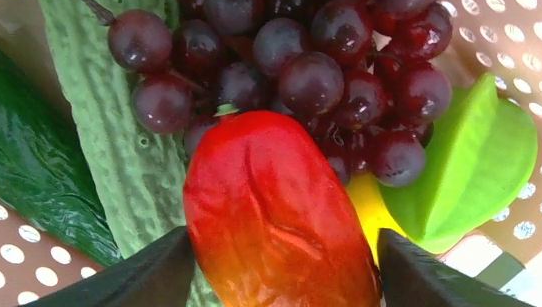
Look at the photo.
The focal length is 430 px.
- Tell me how much more distant the spot at (250, 80) is than the spot at (223, 233). Roughly is fine.
- Roughly 3 cm.
- The spot at (327, 61) is how far from the camera? Roughly is fine.
- Roughly 13 cm.
- The spot at (248, 251) or the spot at (361, 85), farther from camera?
- The spot at (361, 85).
